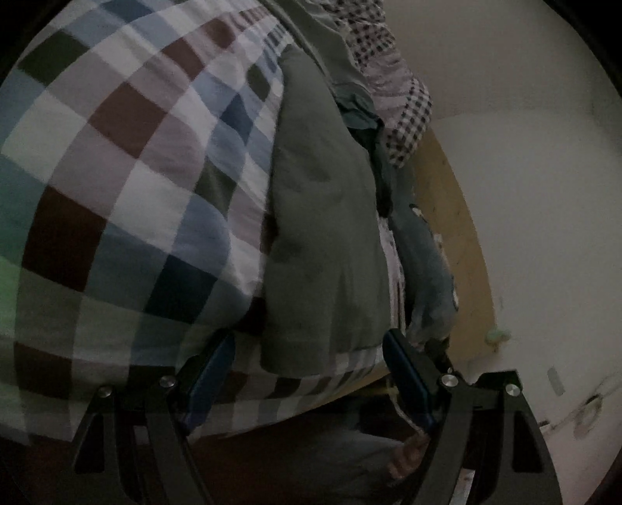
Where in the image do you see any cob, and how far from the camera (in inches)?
Not in view
